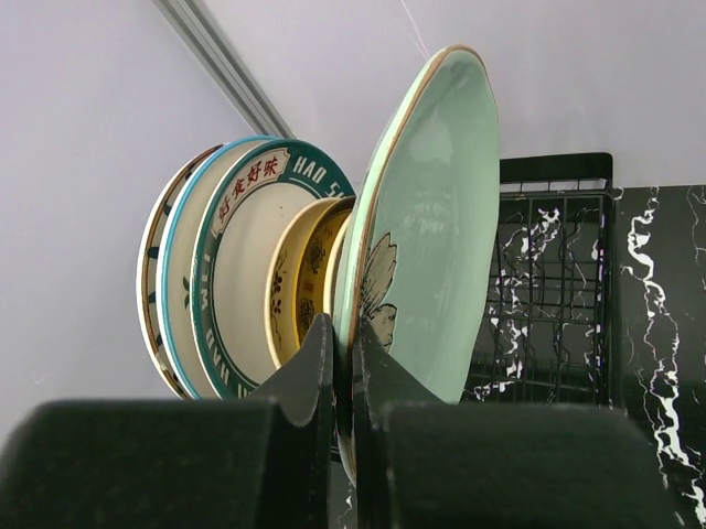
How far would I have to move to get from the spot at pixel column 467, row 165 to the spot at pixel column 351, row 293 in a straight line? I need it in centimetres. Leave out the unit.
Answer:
12.4
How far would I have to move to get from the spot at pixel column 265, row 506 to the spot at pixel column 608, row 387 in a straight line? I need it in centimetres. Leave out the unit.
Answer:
51.8
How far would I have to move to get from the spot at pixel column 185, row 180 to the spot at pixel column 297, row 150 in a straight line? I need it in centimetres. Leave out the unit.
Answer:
8.1
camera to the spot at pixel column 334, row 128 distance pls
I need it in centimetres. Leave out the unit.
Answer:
58.3
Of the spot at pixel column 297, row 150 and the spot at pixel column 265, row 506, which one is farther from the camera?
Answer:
spot at pixel column 297, row 150
